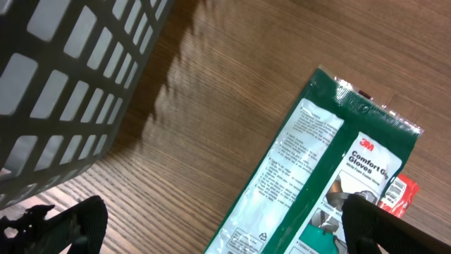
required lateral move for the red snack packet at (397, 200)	Right.
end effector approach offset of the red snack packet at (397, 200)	4.6 inches.
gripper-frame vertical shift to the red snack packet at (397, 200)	4.3 inches down.
